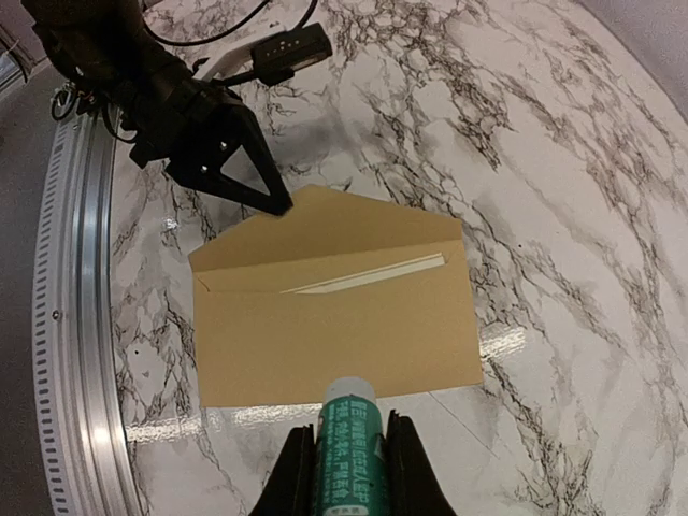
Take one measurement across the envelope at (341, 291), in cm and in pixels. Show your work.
True size ≈ 22.2 cm
Edge pixels: (195, 305), (468, 280)
Apparent size = sqrt((468 - 195)^2 + (305 - 280)^2) = 274 px
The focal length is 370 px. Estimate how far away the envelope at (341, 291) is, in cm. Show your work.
Distance = focal length * true size / apparent size = 370 * 22.2 / 274 = 30.0 cm
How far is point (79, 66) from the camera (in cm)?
17.6
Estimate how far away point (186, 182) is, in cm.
24.1
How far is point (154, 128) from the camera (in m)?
0.207
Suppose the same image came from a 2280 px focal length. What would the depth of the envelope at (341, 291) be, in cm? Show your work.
Distance = focal length * true size / apparent size = 2280 * 22.2 / 274 = 184.7 cm
